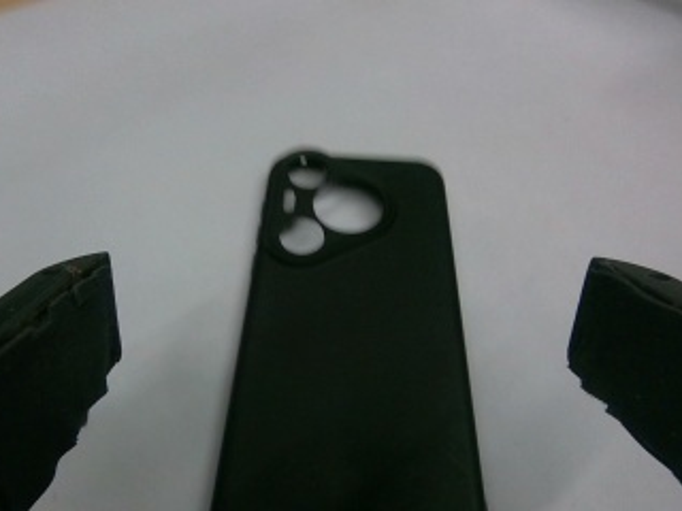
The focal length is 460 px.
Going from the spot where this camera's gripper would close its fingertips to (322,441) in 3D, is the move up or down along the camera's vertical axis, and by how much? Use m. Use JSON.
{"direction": "down", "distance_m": 0.054}

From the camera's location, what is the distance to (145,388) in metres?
0.15

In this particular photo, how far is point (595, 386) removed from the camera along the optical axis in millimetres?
90

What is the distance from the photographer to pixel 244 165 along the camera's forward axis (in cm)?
21.9

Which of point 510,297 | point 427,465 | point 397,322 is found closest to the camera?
point 427,465

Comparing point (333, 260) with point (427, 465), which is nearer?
point (427, 465)

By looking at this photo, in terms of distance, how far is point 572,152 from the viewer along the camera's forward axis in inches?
9.29

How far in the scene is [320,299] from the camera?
0.546 feet

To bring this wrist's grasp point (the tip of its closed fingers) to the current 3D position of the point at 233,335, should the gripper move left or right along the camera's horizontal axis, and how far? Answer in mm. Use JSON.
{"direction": "left", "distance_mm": 40}

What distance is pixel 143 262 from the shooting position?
18.3 cm

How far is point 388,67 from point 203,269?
0.17m

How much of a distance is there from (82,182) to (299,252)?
11.2cm

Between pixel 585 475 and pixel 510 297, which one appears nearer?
pixel 585 475

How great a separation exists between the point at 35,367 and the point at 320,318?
0.350ft

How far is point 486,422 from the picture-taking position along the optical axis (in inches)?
6.12

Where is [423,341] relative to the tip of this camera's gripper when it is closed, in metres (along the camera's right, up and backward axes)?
(0.027, -0.027, -0.048)

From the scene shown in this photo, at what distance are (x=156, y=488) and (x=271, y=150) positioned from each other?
15.4cm

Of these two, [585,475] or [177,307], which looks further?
[177,307]

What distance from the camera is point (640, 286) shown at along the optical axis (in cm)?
8.1

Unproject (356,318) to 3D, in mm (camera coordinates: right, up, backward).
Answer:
(5, -22, -163)

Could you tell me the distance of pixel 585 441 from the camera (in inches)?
6.08

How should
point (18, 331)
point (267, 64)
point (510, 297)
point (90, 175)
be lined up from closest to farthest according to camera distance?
point (18, 331), point (510, 297), point (90, 175), point (267, 64)

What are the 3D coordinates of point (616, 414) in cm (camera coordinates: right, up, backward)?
(4.9, -2.8, -8.6)

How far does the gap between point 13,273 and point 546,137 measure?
253 mm

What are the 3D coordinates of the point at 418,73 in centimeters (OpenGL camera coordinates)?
(4.4, 10.4, -27.0)

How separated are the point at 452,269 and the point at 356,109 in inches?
4.42

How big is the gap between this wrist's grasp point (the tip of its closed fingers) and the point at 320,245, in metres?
0.07
